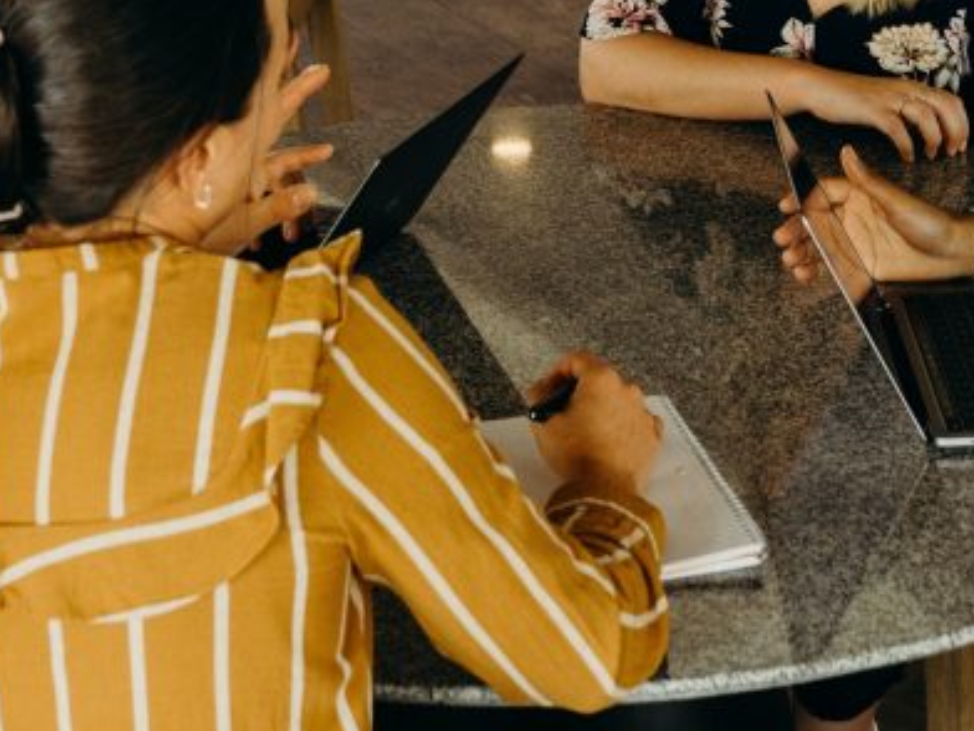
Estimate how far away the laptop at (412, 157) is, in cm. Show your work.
Endpoints: (251, 253), (522, 60)
Real size ≈ 26.2 cm
Size in pixels = √((522 − 251)² + (253 − 60)²) = 333 px
Focal length ≈ 2580 px
Depth = focal length × real size / size in pixels = 2580 × 26.2 / 333 = 203.0 cm
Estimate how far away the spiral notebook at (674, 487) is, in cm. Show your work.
Endpoints: (481, 424), (762, 565)
Real size ≈ 21.6 cm
Size in pixels = √((762 − 481)² + (565 − 424)²) = 314 px
Depth = focal length × real size / size in pixels = 2580 × 21.6 / 314 = 177.5 cm
